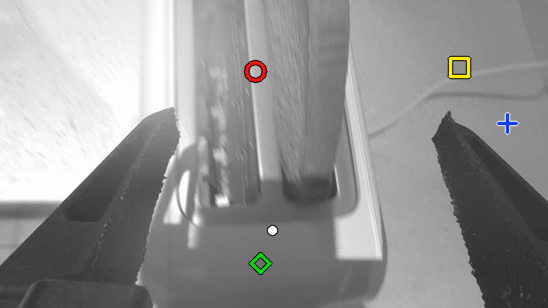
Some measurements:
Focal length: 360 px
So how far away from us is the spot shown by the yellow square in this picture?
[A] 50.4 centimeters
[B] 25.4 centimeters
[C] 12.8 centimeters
[A] 50.4 centimeters

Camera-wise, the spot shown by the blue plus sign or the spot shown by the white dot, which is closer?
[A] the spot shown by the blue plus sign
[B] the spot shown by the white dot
[B] the spot shown by the white dot

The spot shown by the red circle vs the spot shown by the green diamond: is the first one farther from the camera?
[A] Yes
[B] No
[A] Yes

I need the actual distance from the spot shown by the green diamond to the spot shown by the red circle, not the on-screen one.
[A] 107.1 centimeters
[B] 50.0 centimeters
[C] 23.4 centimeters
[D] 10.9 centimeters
[D] 10.9 centimeters

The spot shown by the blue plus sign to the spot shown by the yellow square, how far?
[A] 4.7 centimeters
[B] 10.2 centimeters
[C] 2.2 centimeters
[B] 10.2 centimeters

